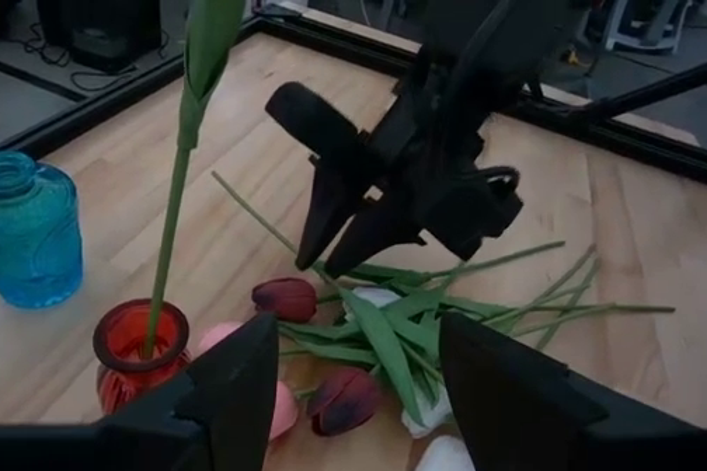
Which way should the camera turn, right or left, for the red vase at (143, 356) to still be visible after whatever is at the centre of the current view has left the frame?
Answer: left
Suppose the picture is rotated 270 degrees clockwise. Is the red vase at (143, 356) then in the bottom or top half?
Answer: bottom
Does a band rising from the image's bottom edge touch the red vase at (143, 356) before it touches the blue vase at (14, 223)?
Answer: yes
